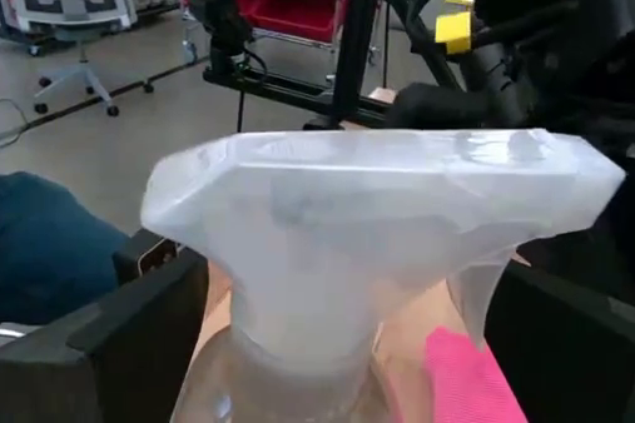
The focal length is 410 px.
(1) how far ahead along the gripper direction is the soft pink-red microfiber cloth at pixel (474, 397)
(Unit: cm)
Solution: 13.7cm more.
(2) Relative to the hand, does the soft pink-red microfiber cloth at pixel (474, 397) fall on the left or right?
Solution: Right, that's it.
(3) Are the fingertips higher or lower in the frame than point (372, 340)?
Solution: In the frame, the fingertips appear higher than point (372, 340).
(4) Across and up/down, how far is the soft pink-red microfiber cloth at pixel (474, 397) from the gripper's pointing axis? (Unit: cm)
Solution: You'd move 11.9cm to the right and 19.1cm down.
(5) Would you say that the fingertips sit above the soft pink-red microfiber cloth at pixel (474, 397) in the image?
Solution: Yes.
